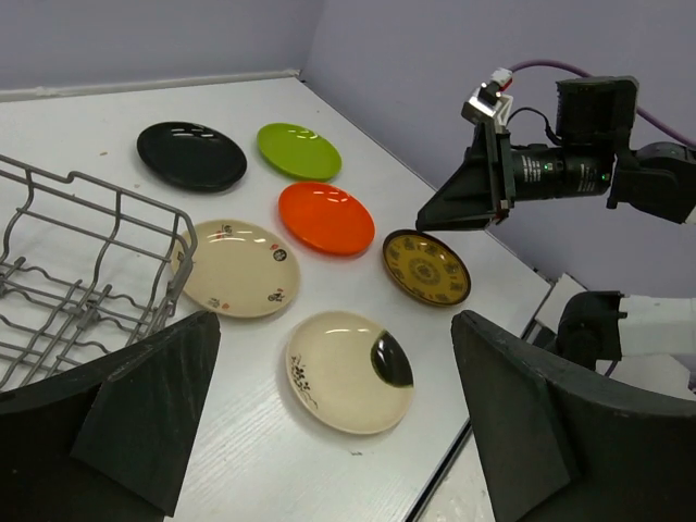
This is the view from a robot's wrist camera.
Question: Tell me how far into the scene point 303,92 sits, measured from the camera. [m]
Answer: It's roughly 0.900 m from the lens.

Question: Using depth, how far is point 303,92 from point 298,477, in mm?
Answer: Approximately 764 mm.

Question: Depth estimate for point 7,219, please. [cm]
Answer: About 43.7 cm from the camera.

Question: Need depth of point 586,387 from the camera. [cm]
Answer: Depth: 7.5 cm.

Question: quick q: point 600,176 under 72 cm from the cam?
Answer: yes

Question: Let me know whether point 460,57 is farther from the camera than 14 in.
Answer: yes

